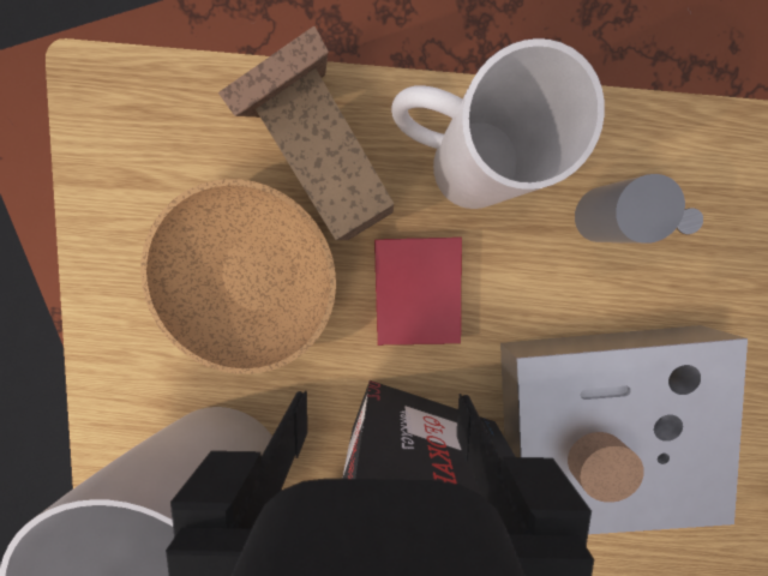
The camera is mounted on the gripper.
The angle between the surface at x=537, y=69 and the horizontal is 90°.
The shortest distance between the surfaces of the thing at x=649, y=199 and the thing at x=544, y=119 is 0.05 meters.
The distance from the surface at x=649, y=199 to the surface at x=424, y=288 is 0.16 meters.
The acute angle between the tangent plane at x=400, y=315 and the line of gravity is 90°.
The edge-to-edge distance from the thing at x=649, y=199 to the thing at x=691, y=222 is 0.04 meters.
